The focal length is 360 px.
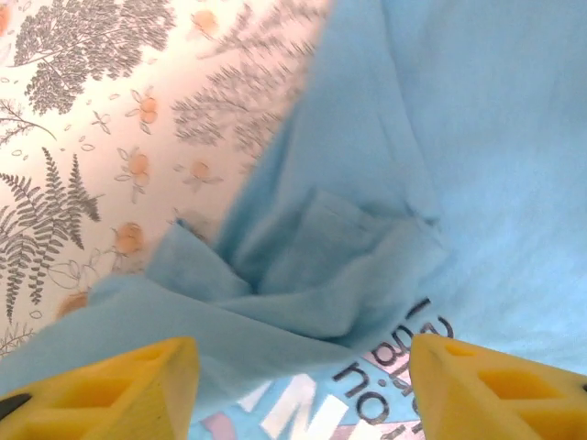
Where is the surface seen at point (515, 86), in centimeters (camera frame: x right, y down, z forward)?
(9.9, -6.1, 16.0)

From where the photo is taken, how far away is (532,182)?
0.15m

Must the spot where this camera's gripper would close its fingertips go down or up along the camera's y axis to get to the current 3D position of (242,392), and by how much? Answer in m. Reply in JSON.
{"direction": "down", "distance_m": 0.035}

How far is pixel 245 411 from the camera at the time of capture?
0.17m

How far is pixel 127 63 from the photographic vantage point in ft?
0.73

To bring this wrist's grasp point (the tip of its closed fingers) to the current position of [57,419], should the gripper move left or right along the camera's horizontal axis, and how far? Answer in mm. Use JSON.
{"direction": "left", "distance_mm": 41}

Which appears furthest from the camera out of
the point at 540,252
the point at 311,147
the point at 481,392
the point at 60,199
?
the point at 60,199

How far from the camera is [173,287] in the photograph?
0.18 m

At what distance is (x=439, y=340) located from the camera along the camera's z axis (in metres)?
0.08

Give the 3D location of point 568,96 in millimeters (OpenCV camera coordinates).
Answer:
(118, -54, 154)

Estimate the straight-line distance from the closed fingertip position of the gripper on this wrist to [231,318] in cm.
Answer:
5.9

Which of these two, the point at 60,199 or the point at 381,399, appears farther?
the point at 60,199

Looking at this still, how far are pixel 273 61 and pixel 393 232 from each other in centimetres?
11.4

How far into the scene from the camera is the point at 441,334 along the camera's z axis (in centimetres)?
15.0

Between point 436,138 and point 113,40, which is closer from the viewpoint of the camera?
point 436,138

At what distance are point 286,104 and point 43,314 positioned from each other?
0.624ft

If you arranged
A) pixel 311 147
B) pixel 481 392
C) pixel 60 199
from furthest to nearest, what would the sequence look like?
pixel 60 199
pixel 311 147
pixel 481 392

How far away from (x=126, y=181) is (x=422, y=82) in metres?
0.17

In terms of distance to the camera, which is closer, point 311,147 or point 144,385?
point 144,385

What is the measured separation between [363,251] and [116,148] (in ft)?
0.53

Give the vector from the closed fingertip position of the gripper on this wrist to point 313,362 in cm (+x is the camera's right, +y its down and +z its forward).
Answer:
(0.5, 2.3, 4.9)

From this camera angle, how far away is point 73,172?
0.730 ft

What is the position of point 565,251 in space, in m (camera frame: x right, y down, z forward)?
(0.110, 0.013, 0.144)

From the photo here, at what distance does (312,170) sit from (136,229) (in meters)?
0.11

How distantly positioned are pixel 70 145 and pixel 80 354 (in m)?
0.14

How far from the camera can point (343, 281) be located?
14.8 cm

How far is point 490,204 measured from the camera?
154 mm
